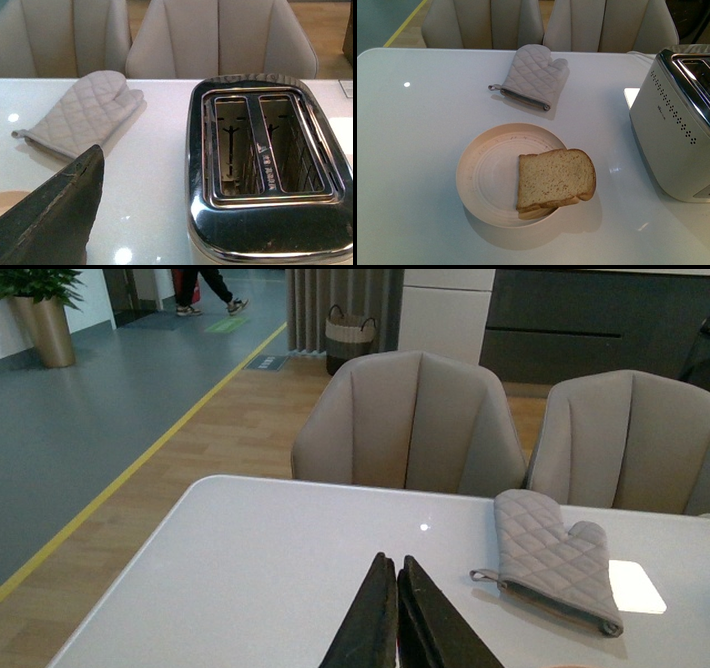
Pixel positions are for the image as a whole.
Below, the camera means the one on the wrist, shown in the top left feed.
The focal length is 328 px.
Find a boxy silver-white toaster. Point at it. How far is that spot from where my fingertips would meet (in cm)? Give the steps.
Where the fingertips would meet: pixel (236, 158), depth: about 10.0 cm
Boxy silver-white toaster: pixel (273, 213), depth: about 26.2 cm
Ahead = object depth - fingertip depth = 26.2 - 10.0 = 16.2 cm
Right of the fingertips: about 4.2 cm
Down from the fingertips: about 8.1 cm
Distance = sqrt(ahead^2 + right^2 + down^2) = sqrt(16.2^2 + 4.2^2 + 8.1^2) = 18.6 cm
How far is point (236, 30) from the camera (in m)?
0.906
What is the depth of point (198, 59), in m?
0.922
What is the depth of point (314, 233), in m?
0.247
